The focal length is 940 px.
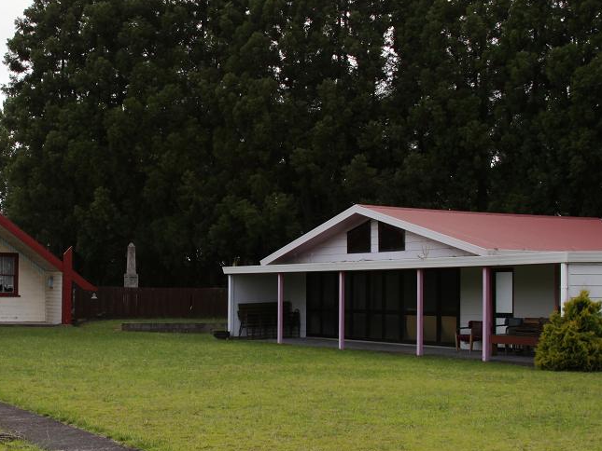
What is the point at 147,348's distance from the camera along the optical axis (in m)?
21.0

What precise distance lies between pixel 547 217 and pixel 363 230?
536 cm

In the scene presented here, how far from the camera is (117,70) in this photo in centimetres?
3730

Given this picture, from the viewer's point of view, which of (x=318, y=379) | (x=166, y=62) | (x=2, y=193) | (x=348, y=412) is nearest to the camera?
(x=348, y=412)

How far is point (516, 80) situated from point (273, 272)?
999 centimetres

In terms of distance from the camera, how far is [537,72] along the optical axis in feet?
97.8

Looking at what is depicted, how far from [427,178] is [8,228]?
45.2 ft

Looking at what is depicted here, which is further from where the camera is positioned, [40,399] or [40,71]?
[40,71]

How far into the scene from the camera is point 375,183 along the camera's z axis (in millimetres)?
32014

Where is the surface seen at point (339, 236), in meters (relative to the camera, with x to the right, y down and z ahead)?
(0.96, 0.29, 24.53)

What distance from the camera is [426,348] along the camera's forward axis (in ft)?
73.2

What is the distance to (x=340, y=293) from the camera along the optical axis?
22774mm

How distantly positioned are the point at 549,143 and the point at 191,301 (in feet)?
49.2

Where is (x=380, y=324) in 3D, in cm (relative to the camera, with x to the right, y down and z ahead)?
(206, 263, 2511)

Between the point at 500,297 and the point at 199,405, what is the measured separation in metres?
12.3

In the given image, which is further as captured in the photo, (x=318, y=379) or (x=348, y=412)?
(x=318, y=379)

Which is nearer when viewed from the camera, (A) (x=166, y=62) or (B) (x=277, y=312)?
(B) (x=277, y=312)

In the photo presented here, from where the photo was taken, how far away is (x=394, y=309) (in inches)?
972

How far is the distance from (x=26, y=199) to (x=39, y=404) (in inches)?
1090

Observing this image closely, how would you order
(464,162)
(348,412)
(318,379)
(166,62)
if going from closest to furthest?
(348,412) < (318,379) < (464,162) < (166,62)

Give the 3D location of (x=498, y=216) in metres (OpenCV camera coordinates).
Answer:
(5.04, -0.20, 25.12)

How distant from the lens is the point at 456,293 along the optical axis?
23243 mm

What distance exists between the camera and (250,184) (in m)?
33.6
